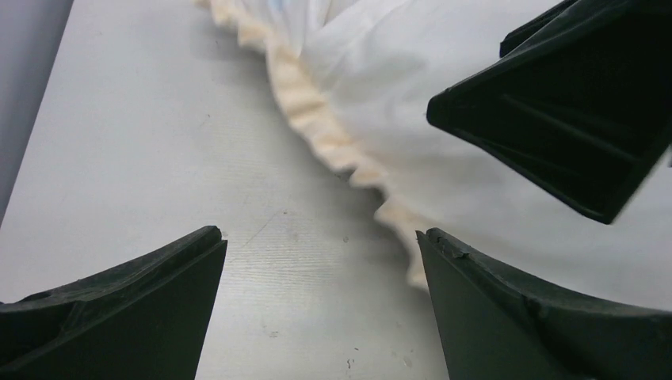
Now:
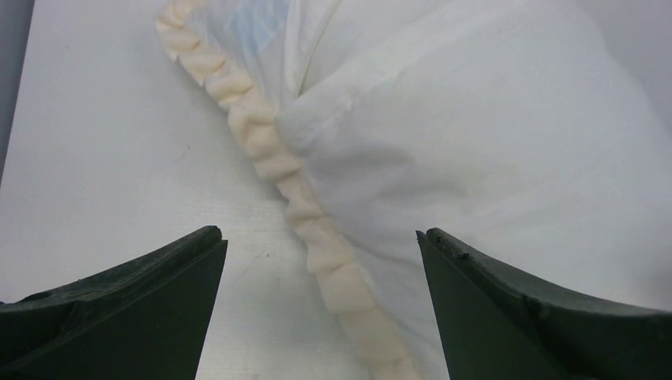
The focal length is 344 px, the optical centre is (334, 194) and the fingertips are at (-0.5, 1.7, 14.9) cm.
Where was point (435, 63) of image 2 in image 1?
out of view
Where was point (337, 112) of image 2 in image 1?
[361, 33]
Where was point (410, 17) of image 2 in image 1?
out of view
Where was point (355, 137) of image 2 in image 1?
[378, 51]
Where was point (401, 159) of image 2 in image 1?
[421, 66]
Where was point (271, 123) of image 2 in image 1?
[296, 60]
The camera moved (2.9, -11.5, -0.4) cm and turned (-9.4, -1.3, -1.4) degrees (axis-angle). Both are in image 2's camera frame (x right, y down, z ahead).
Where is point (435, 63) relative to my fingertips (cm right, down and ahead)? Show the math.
Same point in image 1: out of view, so can't triangulate
Estimated depth ≈ 24.8 cm
Right of the camera = (x - centre x) · depth / focal length = (435 - 334) · 24.8 / 344 = 7.3 cm
Down from the camera = (y - centre y) · depth / focal length = (63 - 194) · 24.8 / 344 = -9.4 cm
Offset = (right, down, depth) - fingertips = (7.3, -9.4, 24.8) - (-0.5, 1.7, 14.9) = (7.8, -11.1, 9.9) cm
Between the fingers? no
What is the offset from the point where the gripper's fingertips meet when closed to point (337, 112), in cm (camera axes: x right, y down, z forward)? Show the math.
Same point in image 1: (361, 33)
Lens distortion: small
With the camera's turn undone = (361, 33) rotated by (9.4, 1.3, 1.4) degrees = (377, -42)
Parallax in y = -42 - 112 = -154 px
Pixels from centre = -42 - 194 = -236 px
Depth = (focal length · move down - pixels from centre · move ahead) / parallax = (344 · (-11.5) - (-236) · (-0.4)) / (-154) = (-3956 - 94.4) / (-154) = -4050.4 / (-154) = 26.3 cm
Right of the camera = (x - centre x) · depth / focal length = (337 - 334) · 26.3 / 344 = 0.2 cm
Down from the camera = (y - centre y) · depth / focal length = (112 - 194) · 26.3 / 344 = -6.3 cm
Offset = (right, down, depth) - fingertips = (0.2, -6.3, 26.3) - (-0.5, 1.7, 14.9) = (0.7, -8.0, 11.4) cm
Between the fingers? no
